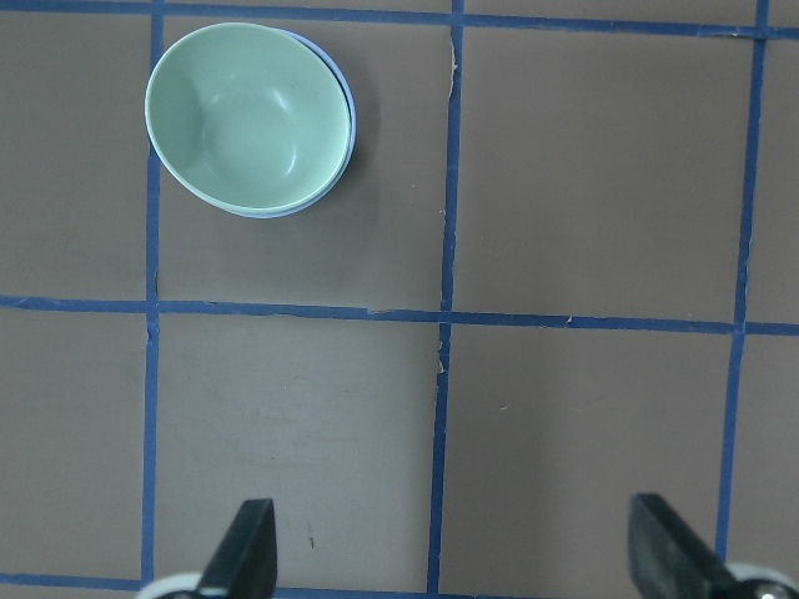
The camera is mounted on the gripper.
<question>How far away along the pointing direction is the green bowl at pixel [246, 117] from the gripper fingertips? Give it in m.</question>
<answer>around 0.318 m</answer>
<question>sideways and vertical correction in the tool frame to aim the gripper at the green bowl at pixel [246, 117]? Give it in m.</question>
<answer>left by 0.139 m; up by 0.168 m</answer>
